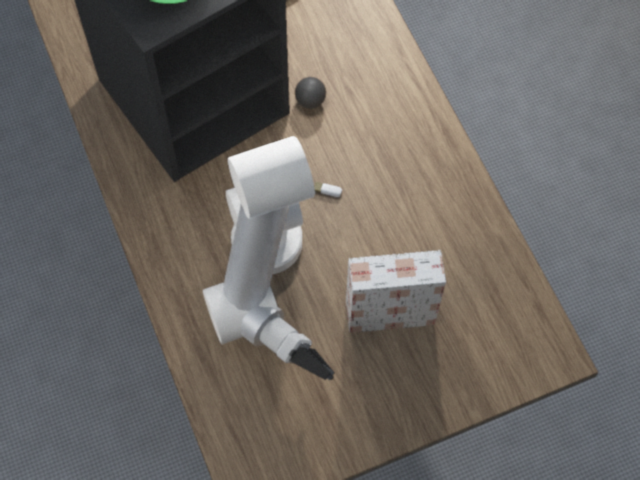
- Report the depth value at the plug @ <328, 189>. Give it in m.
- 2.30 m, roughly.
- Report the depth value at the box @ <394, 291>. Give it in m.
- 2.01 m, roughly.
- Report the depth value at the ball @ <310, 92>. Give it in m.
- 2.34 m, roughly.
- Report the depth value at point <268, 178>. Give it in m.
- 1.84 m, roughly.
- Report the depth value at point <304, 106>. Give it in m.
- 2.36 m, roughly.
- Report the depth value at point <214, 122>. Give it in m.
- 2.36 m, roughly.
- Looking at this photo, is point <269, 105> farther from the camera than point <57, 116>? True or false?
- false
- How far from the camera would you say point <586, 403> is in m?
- Maybe 2.97 m.
